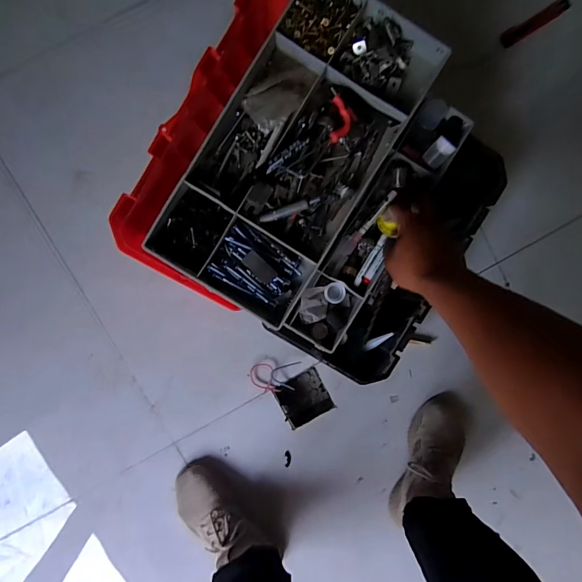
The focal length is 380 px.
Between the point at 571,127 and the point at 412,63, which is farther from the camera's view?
the point at 571,127

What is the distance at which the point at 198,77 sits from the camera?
22.69 inches

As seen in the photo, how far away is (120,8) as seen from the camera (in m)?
0.721

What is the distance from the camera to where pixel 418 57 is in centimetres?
50.0

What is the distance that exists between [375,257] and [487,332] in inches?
10.47

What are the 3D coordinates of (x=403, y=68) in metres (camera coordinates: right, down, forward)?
(0.150, -0.295, 0.508)

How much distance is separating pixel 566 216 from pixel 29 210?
1194 millimetres

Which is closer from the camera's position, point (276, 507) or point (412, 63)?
point (412, 63)

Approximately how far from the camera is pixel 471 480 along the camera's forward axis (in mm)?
925

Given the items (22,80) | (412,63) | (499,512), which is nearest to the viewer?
(412,63)

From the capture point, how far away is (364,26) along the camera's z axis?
500 millimetres

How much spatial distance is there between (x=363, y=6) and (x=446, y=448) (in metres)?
0.787

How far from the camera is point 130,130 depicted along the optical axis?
0.777m

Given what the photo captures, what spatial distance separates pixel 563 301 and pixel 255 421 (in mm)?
690

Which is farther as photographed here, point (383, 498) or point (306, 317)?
point (383, 498)

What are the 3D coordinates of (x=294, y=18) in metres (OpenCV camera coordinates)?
(0.005, -0.340, 0.478)

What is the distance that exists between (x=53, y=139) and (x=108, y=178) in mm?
112

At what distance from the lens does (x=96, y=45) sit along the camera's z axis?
0.736 meters

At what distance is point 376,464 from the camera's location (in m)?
0.842

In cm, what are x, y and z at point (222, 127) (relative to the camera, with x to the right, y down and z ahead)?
(-8.9, -21.3, 49.9)

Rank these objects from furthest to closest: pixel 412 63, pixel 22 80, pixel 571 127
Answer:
1. pixel 571 127
2. pixel 22 80
3. pixel 412 63

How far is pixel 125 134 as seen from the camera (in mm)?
775

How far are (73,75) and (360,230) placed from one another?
24.81 inches
